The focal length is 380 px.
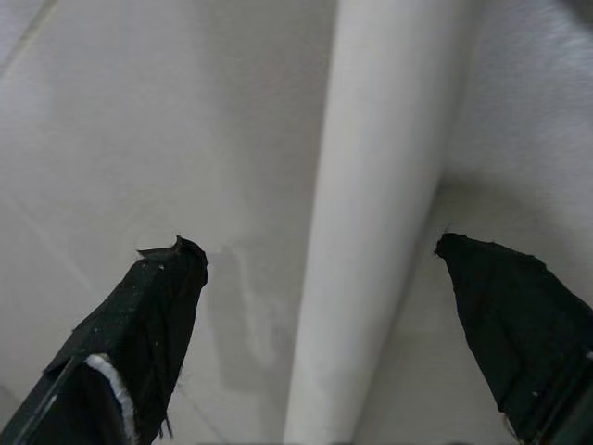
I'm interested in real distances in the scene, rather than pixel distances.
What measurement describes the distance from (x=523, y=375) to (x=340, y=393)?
70 mm

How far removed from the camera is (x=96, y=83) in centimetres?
12.4

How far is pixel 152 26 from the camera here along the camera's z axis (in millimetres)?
108

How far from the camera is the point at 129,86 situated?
0.395 ft

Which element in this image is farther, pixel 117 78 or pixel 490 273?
pixel 117 78

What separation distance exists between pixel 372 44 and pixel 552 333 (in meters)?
0.061

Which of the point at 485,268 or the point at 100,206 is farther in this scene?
the point at 100,206

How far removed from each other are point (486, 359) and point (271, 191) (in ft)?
0.252

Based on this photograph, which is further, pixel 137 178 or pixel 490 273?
pixel 137 178

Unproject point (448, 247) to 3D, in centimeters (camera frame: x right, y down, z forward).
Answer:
(3.8, 0.6, 9.6)

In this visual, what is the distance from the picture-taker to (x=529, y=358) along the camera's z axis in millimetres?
69

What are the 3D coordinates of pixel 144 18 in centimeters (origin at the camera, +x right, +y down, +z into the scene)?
(-4.4, -5.8, 10.8)

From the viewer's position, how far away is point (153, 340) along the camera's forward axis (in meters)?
0.070

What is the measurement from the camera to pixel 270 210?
128mm

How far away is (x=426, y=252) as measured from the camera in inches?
3.98

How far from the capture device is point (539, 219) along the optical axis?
96 millimetres
